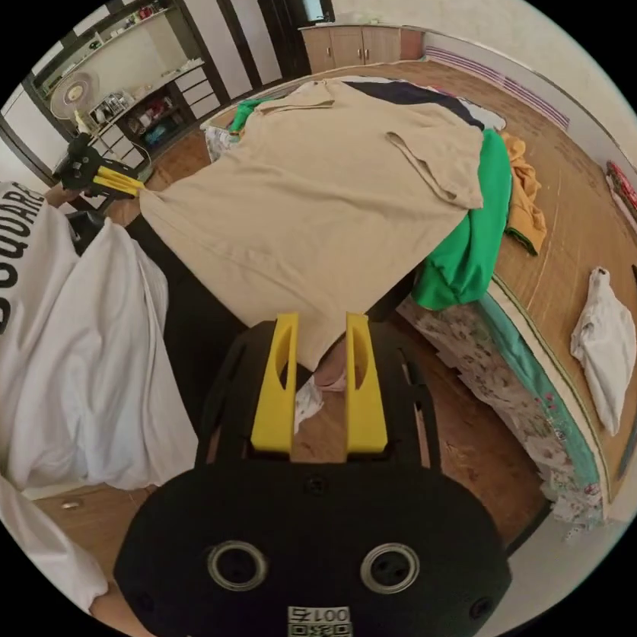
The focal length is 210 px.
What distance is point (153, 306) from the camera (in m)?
0.194

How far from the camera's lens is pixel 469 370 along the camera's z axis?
0.465 m

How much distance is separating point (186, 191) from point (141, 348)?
0.297m

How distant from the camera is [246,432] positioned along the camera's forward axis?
60 mm

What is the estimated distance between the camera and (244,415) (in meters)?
0.065

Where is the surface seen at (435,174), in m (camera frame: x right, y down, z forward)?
(0.188, -0.227, 0.264)

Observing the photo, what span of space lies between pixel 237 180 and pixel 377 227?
0.252 m

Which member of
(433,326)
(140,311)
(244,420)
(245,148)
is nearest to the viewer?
(244,420)

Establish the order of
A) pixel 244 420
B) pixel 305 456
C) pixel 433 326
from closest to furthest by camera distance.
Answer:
pixel 244 420 < pixel 433 326 < pixel 305 456

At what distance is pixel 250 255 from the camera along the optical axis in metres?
0.248

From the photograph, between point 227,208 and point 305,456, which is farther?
point 305,456

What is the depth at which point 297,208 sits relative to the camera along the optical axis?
0.907 ft

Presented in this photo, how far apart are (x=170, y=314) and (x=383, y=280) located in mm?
266

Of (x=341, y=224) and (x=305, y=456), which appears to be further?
(x=305, y=456)

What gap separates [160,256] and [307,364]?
268mm

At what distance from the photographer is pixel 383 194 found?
0.879 ft

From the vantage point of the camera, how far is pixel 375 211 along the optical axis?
0.267m

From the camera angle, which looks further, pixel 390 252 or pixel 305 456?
pixel 305 456

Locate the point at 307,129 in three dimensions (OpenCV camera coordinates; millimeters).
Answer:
(-19, -369, 322)

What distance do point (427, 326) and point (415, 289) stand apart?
9.13 inches

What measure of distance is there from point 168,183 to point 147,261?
76.37 inches

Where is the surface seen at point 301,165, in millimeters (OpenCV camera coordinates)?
(-26, -252, 299)

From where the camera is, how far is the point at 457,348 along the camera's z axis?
0.466 metres
